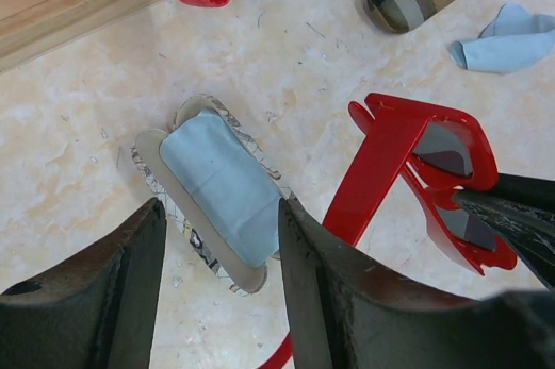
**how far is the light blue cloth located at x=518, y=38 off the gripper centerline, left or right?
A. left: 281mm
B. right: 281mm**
B

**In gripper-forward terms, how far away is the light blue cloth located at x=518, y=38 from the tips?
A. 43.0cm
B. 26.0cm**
B

